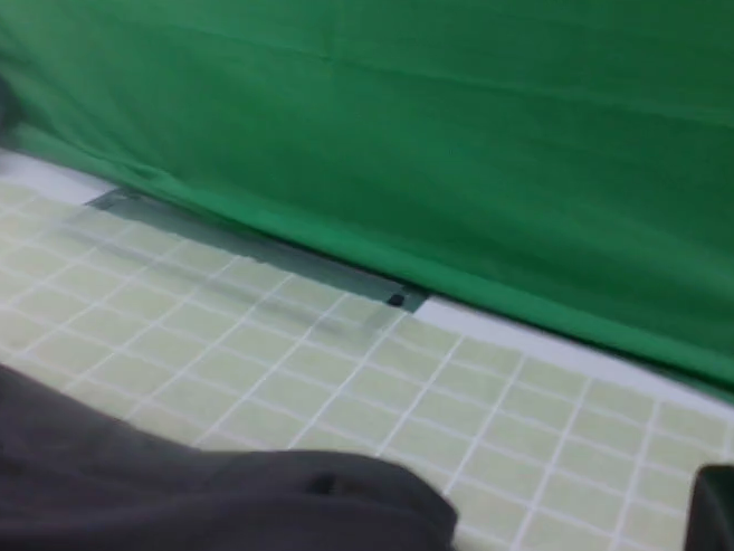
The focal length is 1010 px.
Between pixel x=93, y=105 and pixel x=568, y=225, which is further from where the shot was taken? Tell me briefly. Pixel x=93, y=105 is deeper.
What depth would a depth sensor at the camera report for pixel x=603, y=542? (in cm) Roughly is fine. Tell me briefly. It's 57 centimetres away.
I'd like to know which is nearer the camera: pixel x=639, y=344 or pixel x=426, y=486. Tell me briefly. Pixel x=426, y=486 is nearer.
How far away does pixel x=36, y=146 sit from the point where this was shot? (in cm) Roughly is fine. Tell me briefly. Roughly 94 centimetres from the viewpoint.
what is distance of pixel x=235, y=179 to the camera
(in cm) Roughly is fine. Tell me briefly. Around 86 centimetres.
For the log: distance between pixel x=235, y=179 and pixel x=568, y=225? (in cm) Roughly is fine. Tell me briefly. Approximately 29 centimetres.
